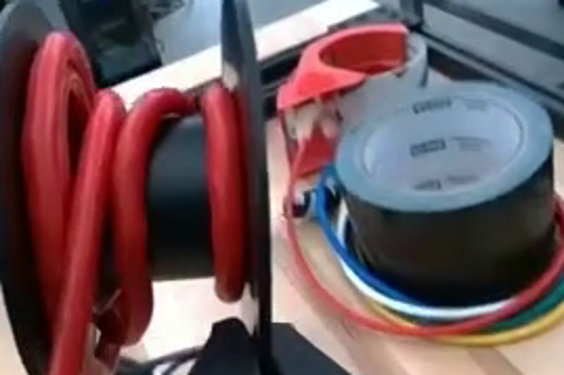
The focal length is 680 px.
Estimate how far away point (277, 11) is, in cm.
286.2
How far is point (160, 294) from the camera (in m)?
0.435
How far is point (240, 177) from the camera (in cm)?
10.0
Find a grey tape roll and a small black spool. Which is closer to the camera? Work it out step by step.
Grey tape roll: pixel (443, 164), depth ≈ 35.1 cm
Small black spool: pixel (179, 183), depth ≈ 10.2 cm
Compare the depths: 10.2 < 35.1
Closer: small black spool
